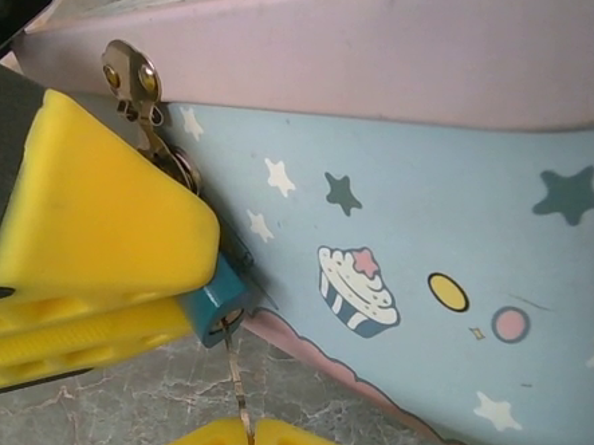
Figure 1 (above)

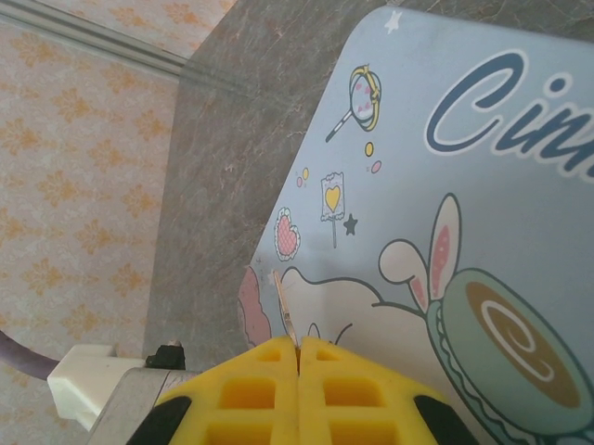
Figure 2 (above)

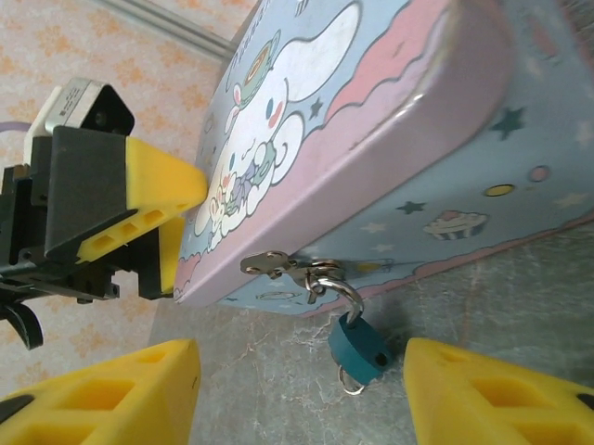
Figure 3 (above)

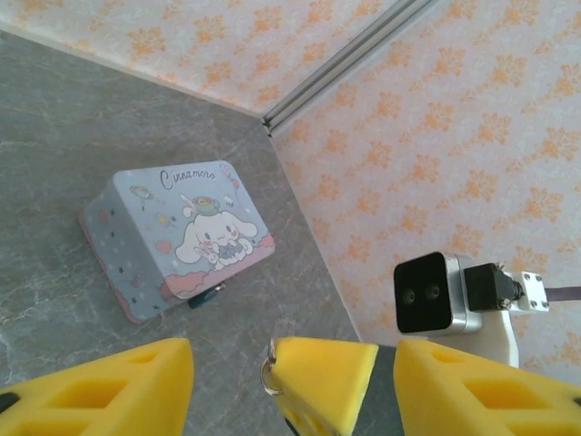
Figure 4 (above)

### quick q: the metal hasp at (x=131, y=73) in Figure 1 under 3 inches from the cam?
no

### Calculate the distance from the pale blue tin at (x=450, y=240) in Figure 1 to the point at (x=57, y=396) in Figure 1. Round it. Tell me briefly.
Close to 10 inches.

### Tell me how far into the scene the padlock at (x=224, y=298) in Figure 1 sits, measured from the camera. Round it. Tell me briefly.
That's 4 inches.

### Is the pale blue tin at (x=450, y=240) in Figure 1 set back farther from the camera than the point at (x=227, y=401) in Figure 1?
no

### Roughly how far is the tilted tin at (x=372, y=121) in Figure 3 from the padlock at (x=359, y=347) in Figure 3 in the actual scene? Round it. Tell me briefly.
About 4 inches apart.

